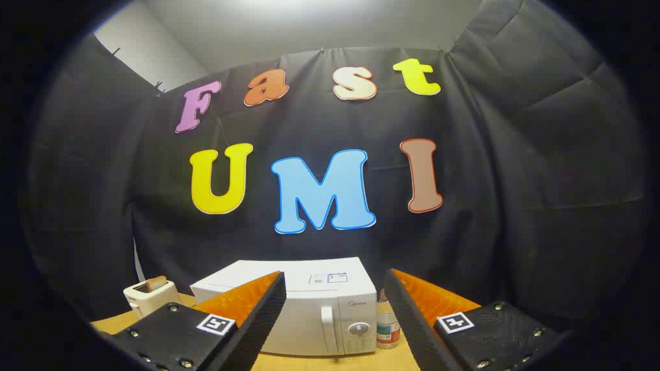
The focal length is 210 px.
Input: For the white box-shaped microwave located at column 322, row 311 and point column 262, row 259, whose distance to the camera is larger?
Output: point column 262, row 259
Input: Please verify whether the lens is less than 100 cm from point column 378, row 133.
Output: yep
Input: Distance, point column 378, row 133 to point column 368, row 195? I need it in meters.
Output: 0.280
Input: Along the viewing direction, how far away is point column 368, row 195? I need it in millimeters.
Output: 717
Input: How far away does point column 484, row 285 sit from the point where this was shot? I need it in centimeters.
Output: 57.3
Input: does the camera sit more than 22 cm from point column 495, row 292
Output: yep
